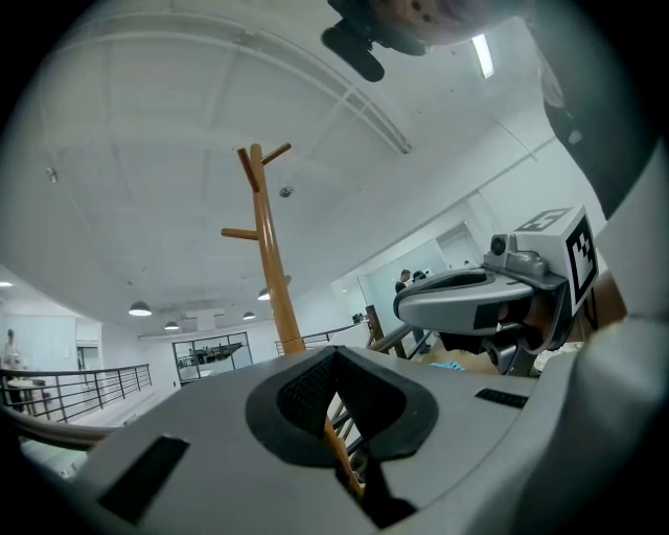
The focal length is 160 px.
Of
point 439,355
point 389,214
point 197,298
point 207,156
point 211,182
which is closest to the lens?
point 439,355

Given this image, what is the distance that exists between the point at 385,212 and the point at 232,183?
8.721ft

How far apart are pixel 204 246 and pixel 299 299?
3.168 m

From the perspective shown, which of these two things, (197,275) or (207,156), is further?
(197,275)

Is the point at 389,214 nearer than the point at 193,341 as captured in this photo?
Yes

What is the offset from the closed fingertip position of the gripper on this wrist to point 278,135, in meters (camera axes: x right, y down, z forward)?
(-0.754, -1.856, 1.568)

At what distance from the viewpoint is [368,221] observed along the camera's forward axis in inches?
118.49

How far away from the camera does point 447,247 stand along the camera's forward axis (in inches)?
142.60

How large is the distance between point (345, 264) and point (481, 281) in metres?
3.446

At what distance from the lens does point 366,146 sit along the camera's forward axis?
2207 millimetres

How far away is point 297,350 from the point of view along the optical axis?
209 mm

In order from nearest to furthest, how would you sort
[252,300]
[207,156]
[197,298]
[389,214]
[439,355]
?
[439,355], [207,156], [389,214], [197,298], [252,300]

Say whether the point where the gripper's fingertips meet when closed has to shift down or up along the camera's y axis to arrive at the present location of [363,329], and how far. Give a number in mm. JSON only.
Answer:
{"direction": "down", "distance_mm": 1120}

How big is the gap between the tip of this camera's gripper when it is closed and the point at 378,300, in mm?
4765

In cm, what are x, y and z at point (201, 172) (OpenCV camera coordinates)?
(-192.8, -140.2, 167.1)

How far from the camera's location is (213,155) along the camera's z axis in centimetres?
154.8

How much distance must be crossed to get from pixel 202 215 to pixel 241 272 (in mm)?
2194

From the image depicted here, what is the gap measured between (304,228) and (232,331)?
5433mm

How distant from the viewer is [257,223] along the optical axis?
0.889ft

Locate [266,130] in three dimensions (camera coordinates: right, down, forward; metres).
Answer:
(-0.883, -1.807, 1.555)

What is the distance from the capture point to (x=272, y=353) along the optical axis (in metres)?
5.791

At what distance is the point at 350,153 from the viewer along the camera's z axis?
225.6cm

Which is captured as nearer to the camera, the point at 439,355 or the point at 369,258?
the point at 439,355

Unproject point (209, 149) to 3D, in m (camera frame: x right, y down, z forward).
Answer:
(-1.645, -1.581, 1.457)

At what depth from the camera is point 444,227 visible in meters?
3.525

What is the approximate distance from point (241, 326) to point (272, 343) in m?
1.553

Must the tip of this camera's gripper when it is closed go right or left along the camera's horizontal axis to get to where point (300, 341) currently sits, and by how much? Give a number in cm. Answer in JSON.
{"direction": "left", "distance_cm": 5.9}
